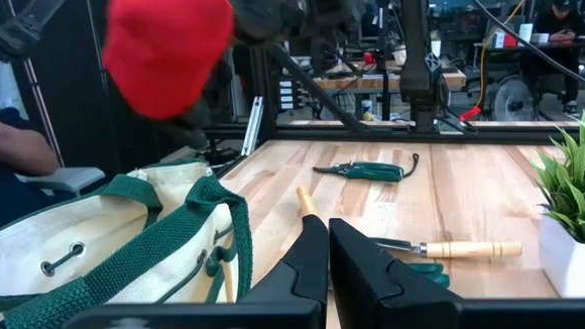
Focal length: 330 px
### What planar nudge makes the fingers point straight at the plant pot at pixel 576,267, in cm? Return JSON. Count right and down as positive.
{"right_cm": 21.5, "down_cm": 10.6}

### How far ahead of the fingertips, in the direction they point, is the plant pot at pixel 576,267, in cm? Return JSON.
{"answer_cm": 12.9}

